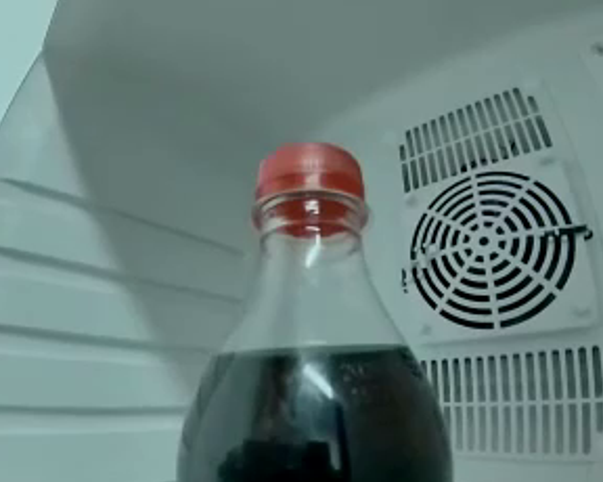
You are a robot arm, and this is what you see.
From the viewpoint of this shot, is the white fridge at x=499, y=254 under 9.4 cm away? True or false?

false

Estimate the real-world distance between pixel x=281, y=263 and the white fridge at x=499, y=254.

11.4 cm

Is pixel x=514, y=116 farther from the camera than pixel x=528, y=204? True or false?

true

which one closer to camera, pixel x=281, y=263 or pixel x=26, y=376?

pixel x=281, y=263

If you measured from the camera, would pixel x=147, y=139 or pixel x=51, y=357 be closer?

pixel x=51, y=357

